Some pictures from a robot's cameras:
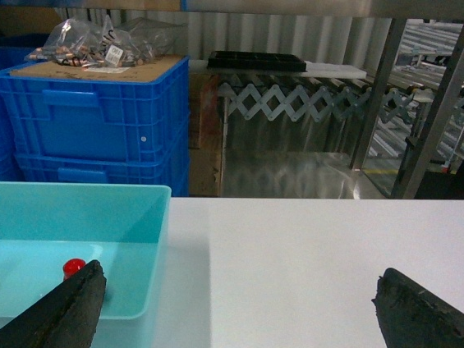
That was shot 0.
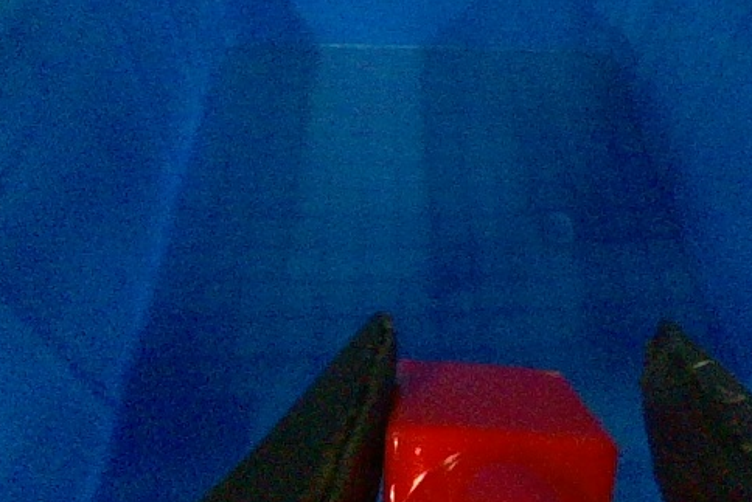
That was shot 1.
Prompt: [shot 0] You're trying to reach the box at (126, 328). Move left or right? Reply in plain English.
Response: That's left.

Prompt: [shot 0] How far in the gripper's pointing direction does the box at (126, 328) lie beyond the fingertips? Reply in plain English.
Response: 4.4 inches.

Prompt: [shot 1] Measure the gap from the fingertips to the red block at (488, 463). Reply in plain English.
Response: Estimated at 1.0 inches.

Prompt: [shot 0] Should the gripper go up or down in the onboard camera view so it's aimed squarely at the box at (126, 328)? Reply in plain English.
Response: Move the hand down.

